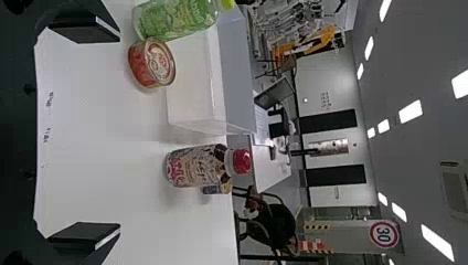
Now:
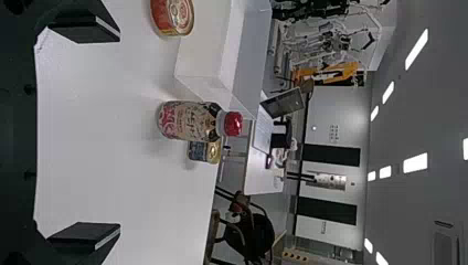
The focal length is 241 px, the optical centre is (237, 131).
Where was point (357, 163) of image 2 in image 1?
[354, 124]
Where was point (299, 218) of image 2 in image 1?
[311, 189]
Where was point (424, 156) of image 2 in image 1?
[417, 103]
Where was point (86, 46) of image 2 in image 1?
[82, 140]
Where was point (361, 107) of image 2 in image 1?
[346, 68]
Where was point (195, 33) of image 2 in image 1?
[179, 75]
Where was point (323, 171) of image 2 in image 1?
[324, 139]
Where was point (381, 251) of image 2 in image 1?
[395, 201]
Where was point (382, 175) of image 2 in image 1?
[381, 129]
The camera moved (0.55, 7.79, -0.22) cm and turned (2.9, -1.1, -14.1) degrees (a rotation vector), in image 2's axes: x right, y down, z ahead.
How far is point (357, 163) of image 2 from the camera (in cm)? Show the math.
Same point in image 1: (354, 124)
Lens distortion: small
Corrected for the turn = (354, 124) rotated by (-2.9, 1.1, 14.1) degrees = (357, 166)
Parallax in y = 166 − 163 = 3 px, too small to triangulate
Depth by eye ≈ 779.7 cm
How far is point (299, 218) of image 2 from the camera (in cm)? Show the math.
Same point in image 1: (311, 189)
Lens distortion: small
Corrected for the turn = (311, 189) rotated by (-2.9, 1.1, 14.1) degrees = (299, 220)
Parallax in y = 220 − 218 = 2 px, too small to triangulate
Depth by eye ≈ 829.4 cm
